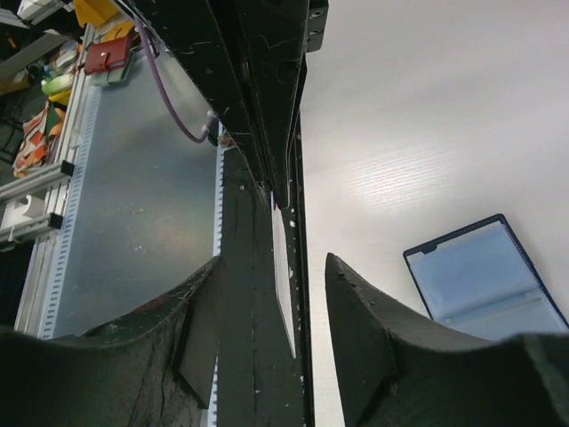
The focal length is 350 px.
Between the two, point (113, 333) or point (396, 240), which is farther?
point (396, 240)

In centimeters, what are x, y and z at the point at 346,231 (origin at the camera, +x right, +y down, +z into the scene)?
(7.4, 1.8, 41.8)

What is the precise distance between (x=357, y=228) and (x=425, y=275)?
3.71 inches

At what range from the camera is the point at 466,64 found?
41.6 centimetres

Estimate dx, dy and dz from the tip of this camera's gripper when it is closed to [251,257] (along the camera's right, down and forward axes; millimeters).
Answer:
(-40, 34, 315)

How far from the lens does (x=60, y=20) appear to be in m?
1.152

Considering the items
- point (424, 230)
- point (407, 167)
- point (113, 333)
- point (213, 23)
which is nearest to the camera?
point (113, 333)

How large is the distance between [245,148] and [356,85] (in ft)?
1.238

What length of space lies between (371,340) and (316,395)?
0.341 metres

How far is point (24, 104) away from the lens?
264.7 centimetres

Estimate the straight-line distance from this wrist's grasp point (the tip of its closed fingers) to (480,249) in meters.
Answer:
0.271

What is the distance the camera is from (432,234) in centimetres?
37.2

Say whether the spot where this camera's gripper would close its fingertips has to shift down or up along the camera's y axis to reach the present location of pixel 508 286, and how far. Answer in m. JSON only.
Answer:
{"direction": "down", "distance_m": 0.045}

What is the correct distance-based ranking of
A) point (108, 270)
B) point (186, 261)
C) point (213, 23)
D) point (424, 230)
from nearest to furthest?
1. point (213, 23)
2. point (424, 230)
3. point (186, 261)
4. point (108, 270)

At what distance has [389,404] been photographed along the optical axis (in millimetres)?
65

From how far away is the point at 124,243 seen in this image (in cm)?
58.5

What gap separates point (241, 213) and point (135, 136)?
1.068ft

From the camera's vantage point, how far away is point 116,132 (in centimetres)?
70.4

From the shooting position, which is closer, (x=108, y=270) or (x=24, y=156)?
(x=108, y=270)

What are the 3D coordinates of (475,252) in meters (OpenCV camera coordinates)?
(0.187, 0.035, 0.338)

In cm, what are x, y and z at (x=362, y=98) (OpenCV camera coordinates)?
(10.5, -15.9, 46.8)

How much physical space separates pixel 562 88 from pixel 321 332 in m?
0.363

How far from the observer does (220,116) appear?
14.2 centimetres

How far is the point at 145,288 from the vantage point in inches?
20.93

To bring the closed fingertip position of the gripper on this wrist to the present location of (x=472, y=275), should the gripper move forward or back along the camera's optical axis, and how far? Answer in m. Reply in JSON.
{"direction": "forward", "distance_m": 0.185}

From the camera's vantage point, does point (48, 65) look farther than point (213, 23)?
Yes

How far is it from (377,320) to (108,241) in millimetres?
618
